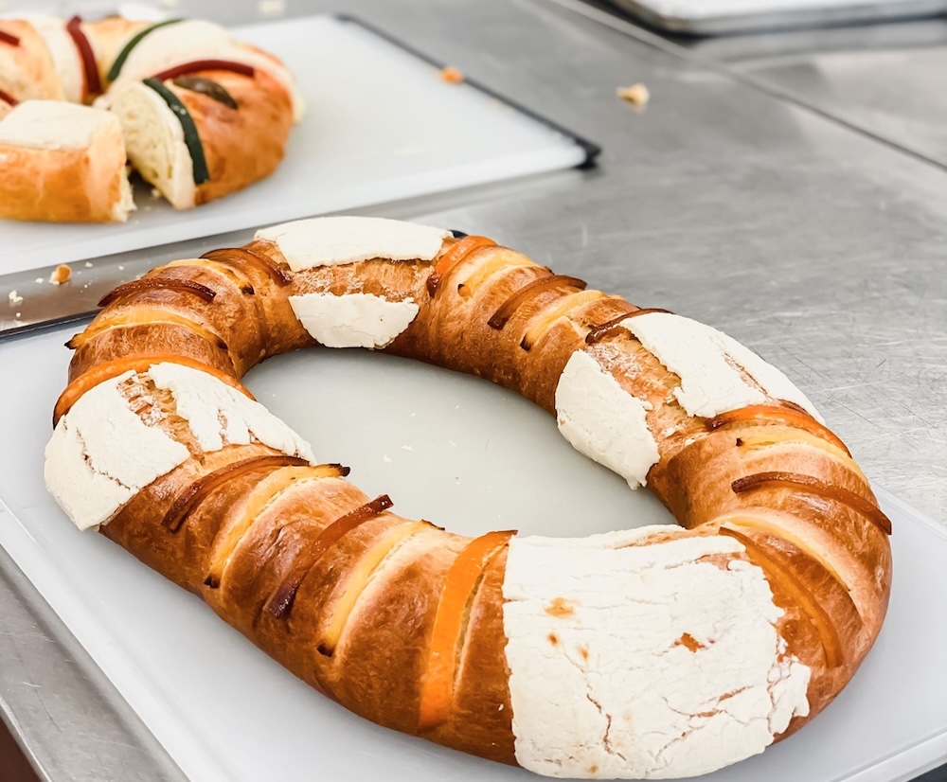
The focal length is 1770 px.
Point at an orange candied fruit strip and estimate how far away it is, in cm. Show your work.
Pixel: (454, 626)
Opposite edges: (421, 730), (482, 535)
Apparent span = √((482 − 421)² + (730 − 535)²) = 204 px
True span ≈ 8.0 cm
Depth = focal length × true span ÷ apparent span = 1770 × 8.0 ÷ 204 = 69.4 cm
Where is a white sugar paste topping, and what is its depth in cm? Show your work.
Pixel: (642, 657)
Opposite edges: (506, 631), (807, 688)
Apparent span = √((807 − 506)² + (688 − 631)²) = 306 px
True span ≈ 11.8 cm
Depth = focal length × true span ÷ apparent span = 1770 × 11.8 ÷ 306 = 68.3 cm
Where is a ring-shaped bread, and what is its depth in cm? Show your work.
Pixel: (483, 598)
Opposite edges: (74, 365), (875, 632)
Apparent span = √((875 − 74)² + (632 − 365)²) = 844 px
True span ≈ 35.3 cm
Depth = focal length × true span ÷ apparent span = 1770 × 35.3 ÷ 844 = 74.0 cm
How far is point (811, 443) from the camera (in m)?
0.78
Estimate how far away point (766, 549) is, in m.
0.71
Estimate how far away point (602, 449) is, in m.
0.83
